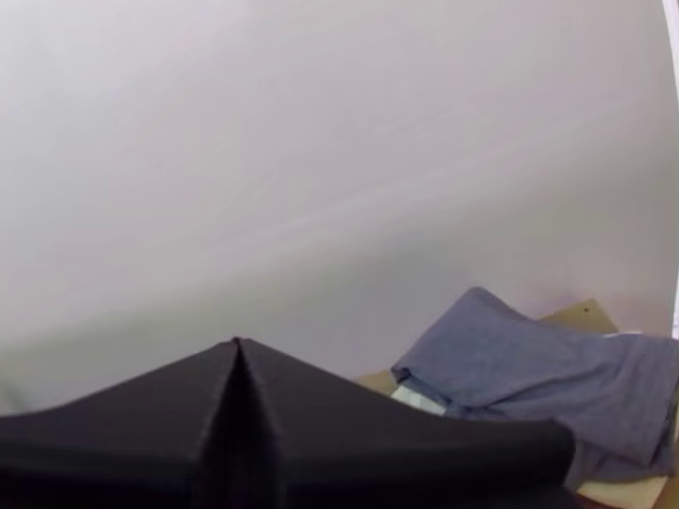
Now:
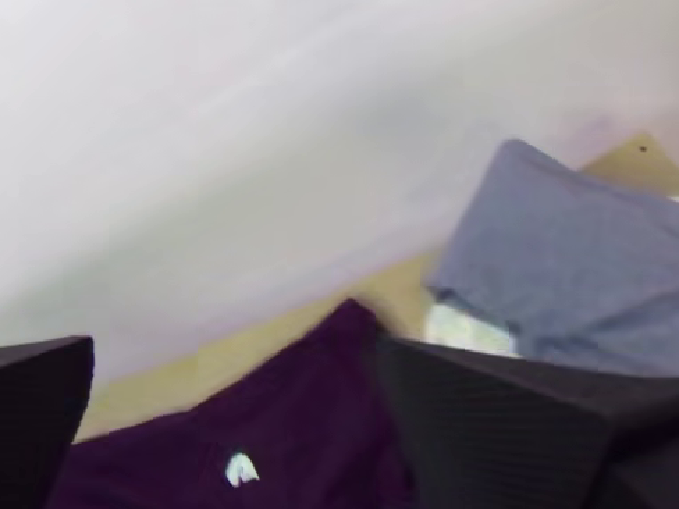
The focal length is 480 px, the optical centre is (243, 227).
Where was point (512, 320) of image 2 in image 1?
[446, 394]
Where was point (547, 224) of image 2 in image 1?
[481, 334]
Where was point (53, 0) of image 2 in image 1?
[189, 121]
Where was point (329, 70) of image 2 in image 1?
[358, 219]
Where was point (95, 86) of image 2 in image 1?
[197, 189]
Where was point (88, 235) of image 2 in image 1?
[151, 299]
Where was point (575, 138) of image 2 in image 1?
[544, 304]
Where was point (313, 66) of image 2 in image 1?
[348, 214]
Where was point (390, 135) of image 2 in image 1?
[392, 277]
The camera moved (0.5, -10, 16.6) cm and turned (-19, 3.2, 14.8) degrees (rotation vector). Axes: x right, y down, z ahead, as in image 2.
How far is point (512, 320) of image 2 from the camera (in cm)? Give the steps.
Match in image 1: (446, 394)
Lens distortion: too large to triangulate
Depth ≈ 28.9 cm
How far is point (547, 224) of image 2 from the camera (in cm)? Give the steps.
Match in image 1: (481, 334)
Lens distortion: too large to triangulate
Depth ≈ 29.2 cm
